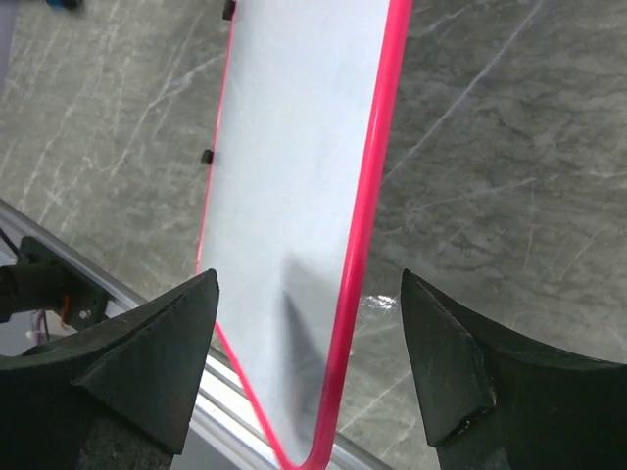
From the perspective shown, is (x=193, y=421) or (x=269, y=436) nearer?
(x=269, y=436)

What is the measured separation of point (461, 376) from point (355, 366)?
0.275m

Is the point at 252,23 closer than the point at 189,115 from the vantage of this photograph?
Yes

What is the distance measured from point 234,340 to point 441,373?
6.33 inches

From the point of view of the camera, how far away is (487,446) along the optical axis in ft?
0.245

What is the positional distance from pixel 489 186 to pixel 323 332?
219mm

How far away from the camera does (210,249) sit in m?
0.347

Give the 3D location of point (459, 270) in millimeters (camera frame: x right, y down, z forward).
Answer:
(110, 30, 305)

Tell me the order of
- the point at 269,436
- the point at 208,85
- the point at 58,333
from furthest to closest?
the point at 58,333 → the point at 208,85 → the point at 269,436

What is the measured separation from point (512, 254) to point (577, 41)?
0.158 metres

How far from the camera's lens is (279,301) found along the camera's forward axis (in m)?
0.174

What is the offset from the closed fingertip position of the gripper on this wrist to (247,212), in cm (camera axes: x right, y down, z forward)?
(-4.1, -3.1, 9.3)

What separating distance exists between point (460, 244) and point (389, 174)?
83mm

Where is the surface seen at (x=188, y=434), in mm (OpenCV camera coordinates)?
(-150, 228, 432)

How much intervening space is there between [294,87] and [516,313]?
0.755 ft

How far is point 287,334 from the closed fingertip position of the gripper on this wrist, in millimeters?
28

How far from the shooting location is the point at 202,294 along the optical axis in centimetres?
13.0

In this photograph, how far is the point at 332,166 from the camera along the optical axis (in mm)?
140

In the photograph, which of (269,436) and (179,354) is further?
(269,436)

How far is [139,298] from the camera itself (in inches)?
18.51

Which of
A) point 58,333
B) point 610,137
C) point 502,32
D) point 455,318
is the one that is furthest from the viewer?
point 58,333

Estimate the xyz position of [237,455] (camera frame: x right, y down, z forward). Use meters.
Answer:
(-0.088, 0.235, 0.402)

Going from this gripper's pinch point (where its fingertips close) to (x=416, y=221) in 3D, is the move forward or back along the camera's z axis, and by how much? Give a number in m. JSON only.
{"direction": "forward", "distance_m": 0.171}

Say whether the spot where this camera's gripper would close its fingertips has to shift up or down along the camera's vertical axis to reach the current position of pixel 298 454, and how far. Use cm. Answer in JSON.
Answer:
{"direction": "down", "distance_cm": 6.2}

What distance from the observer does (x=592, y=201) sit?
266 mm

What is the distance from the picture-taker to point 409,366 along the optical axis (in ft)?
1.061

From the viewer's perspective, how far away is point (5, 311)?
0.453m
